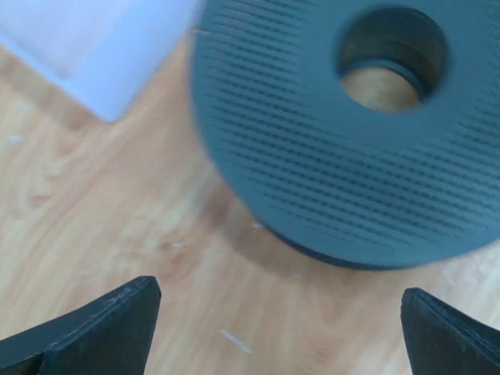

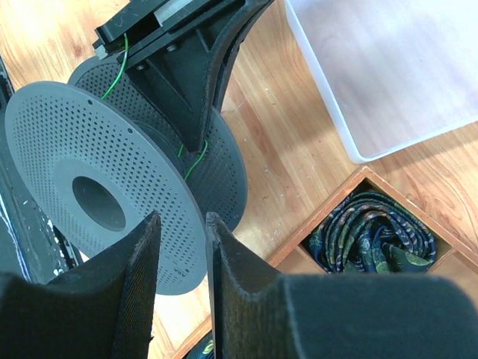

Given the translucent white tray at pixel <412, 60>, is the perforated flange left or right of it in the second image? left
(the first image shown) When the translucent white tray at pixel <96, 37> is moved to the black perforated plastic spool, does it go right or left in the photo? right
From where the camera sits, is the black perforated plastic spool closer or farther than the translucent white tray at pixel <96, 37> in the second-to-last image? closer
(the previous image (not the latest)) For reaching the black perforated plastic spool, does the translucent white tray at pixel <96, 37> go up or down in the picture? down
